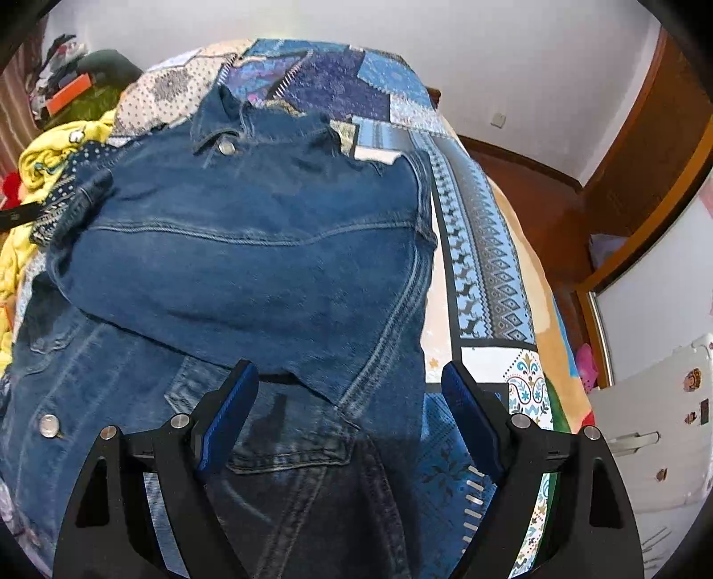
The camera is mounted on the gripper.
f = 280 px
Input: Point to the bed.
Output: (485,249)
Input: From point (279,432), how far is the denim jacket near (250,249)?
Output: Looks like 0.122 m.
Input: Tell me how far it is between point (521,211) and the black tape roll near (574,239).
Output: I don't see any black tape roll in this image.
